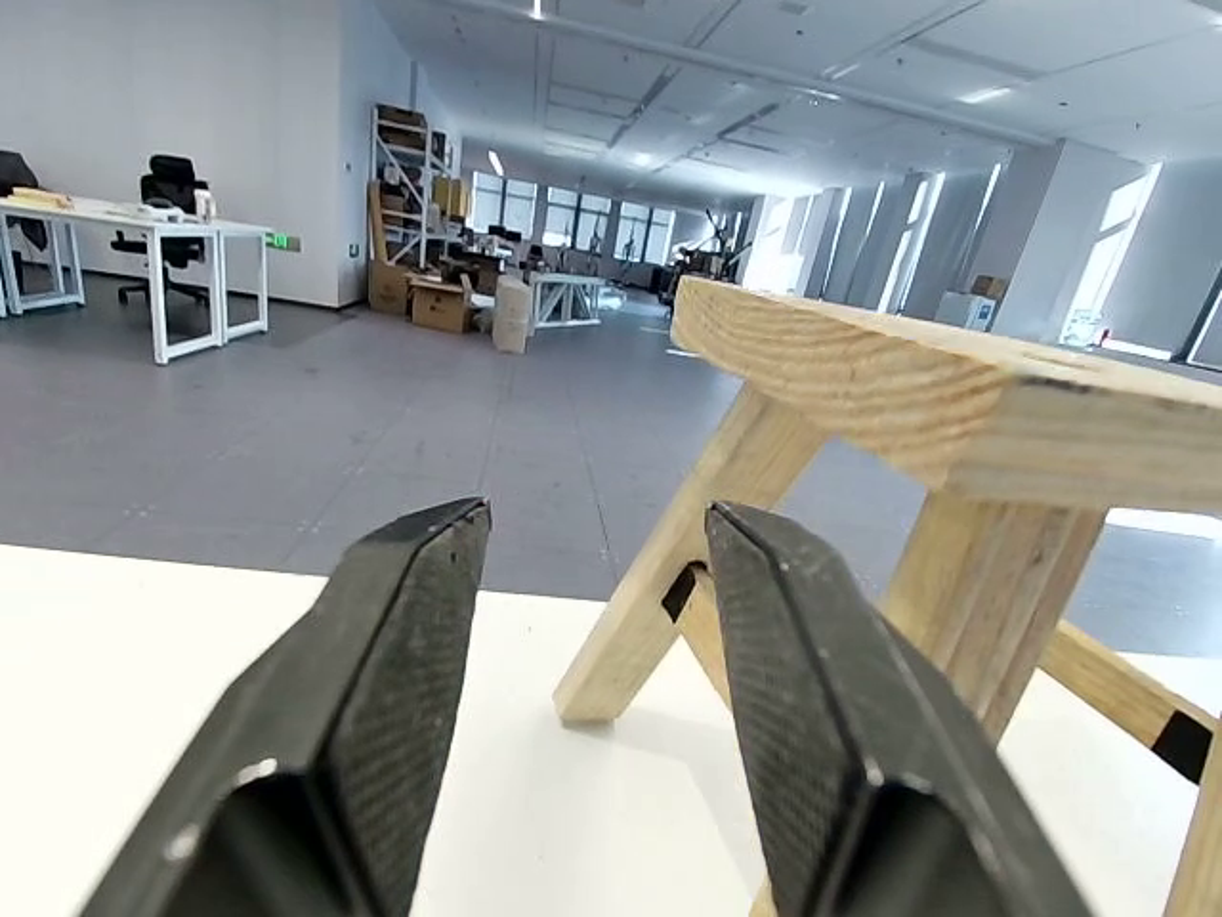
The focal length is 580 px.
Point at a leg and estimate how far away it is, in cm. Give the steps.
Pixel: (986, 577)
Edges: (903, 558), (1055, 626)
Apparent size = √((1055 − 903)² + (626 − 558)²) = 167 px
Actual size ≈ 3.2 cm
Depth = focal length × actual size / apparent size = 580 × 3.2 / 167 = 11.1 cm
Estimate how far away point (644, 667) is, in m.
0.298
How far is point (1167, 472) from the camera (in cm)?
9.9
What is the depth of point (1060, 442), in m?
0.089
